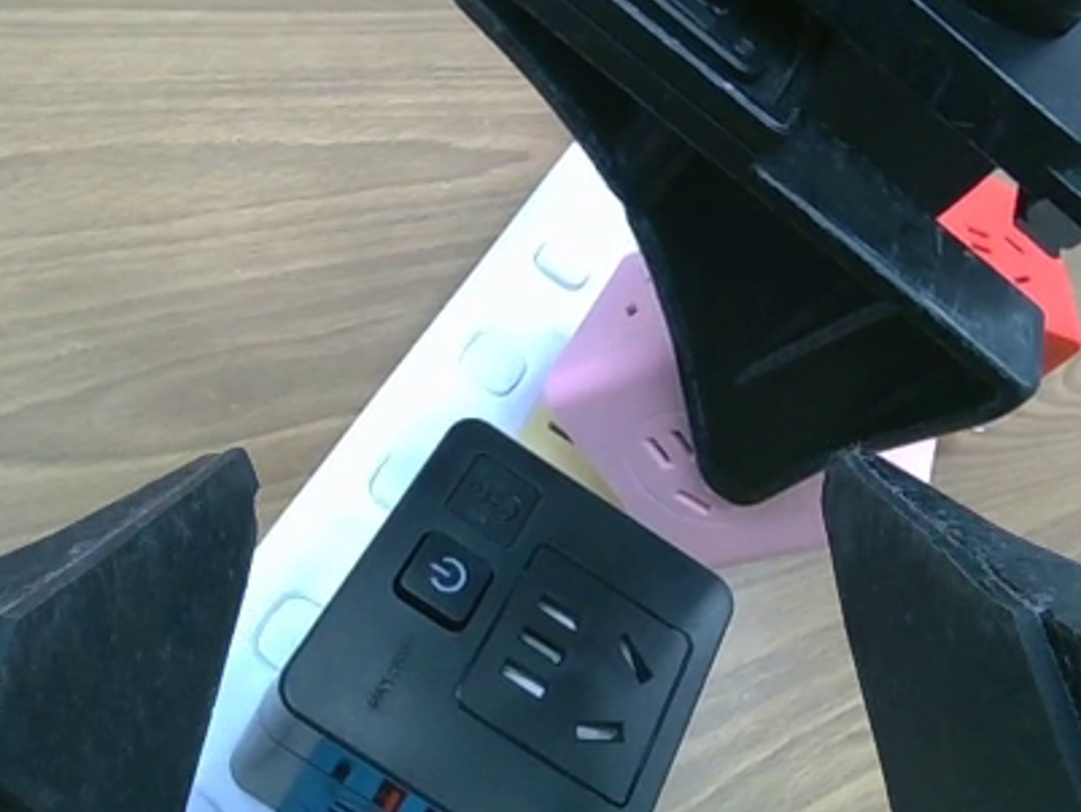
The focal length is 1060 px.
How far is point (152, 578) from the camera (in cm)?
11.6
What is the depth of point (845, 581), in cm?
14.4
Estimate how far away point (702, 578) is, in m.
0.18
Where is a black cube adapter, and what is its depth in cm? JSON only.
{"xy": [475, 721], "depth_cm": 15.7}
